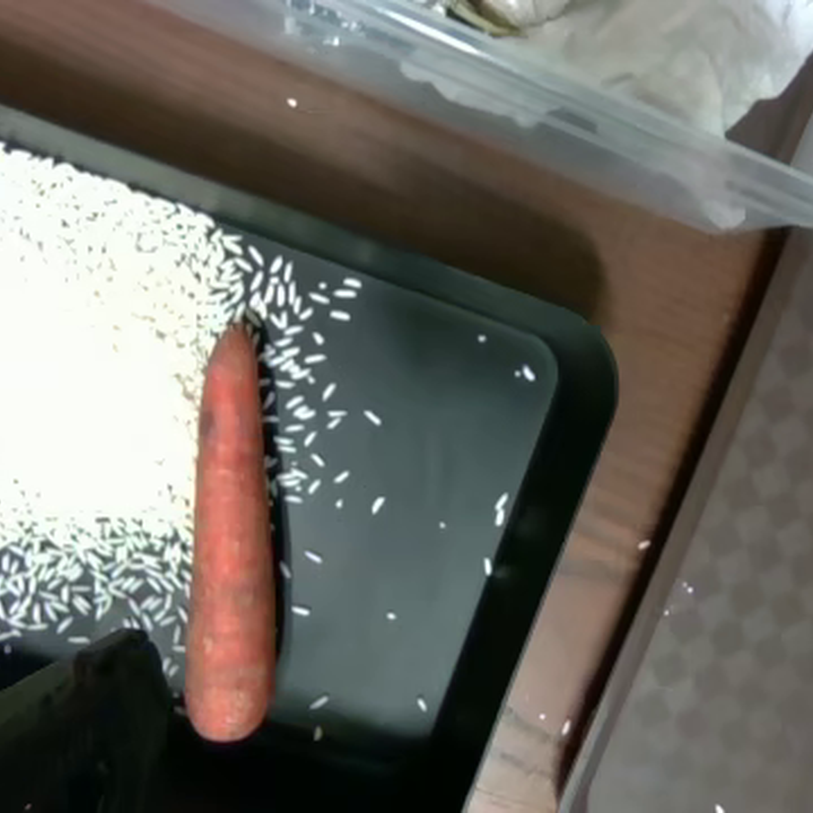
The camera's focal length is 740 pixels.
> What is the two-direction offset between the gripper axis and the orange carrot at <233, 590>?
The gripper should go 8.2 centimeters left and 7.9 centimeters down.
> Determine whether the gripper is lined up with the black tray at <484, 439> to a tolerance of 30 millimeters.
no
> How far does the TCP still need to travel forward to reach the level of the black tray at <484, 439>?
The black tray at <484, 439> is 15.3 centimeters ahead.
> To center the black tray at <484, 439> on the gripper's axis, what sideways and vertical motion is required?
To line the gripper up with the black tray at <484, 439> in its own frame, it should move 0.4 centimeters left and 5.0 centimeters down.
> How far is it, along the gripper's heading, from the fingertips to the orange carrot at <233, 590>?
Something like 10.8 centimeters.
